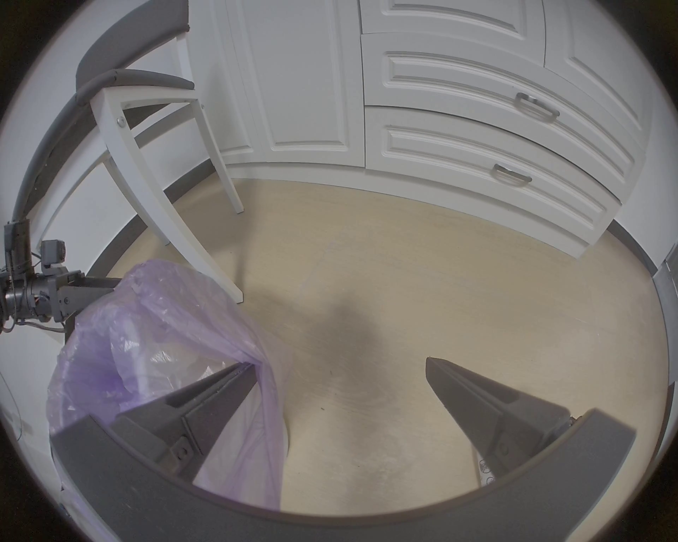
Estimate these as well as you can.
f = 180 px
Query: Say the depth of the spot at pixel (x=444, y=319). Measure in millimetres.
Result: 305 millimetres
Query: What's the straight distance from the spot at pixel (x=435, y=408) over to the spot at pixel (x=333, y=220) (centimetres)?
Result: 48.0 centimetres
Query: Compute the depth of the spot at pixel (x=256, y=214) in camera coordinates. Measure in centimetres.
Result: 55.9 centimetres
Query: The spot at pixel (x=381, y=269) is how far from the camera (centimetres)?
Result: 38.6 centimetres
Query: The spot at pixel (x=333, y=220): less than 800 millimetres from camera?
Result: yes
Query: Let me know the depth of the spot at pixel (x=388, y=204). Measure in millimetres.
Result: 528 millimetres
